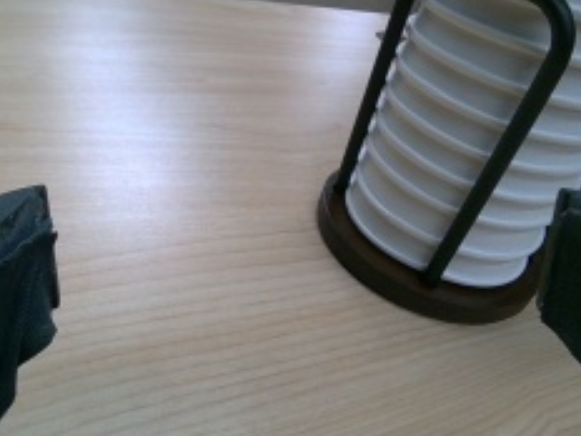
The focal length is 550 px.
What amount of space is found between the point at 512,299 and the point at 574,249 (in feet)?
0.522

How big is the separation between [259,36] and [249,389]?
0.350 m

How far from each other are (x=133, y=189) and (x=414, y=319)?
13.6 centimetres

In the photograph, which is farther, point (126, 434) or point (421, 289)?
point (421, 289)

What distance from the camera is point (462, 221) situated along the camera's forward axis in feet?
0.680

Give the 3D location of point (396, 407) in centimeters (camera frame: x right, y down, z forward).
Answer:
(3.6, 6.5, 19.1)

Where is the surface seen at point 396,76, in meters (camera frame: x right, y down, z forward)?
(0.042, -0.056, 0.220)

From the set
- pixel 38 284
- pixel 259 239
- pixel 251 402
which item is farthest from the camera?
pixel 259 239

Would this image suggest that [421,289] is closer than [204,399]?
No

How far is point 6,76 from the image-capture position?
29.7 cm

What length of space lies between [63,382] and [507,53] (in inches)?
6.81

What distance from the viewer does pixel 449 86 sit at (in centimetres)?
19.5

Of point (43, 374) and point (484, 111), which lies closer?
point (43, 374)

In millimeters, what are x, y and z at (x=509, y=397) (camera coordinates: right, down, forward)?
(80, 66, 210)

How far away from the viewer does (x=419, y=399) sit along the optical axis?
196 millimetres

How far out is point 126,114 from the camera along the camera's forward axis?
29.8 centimetres

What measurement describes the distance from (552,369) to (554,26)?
0.450 feet

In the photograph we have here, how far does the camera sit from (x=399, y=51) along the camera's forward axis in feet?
0.718

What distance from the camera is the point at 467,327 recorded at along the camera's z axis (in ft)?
0.768

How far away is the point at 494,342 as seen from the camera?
23.1 centimetres

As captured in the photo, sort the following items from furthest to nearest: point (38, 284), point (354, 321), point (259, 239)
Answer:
point (259, 239), point (354, 321), point (38, 284)

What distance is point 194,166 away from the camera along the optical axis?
27.5 cm

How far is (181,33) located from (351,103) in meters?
0.145
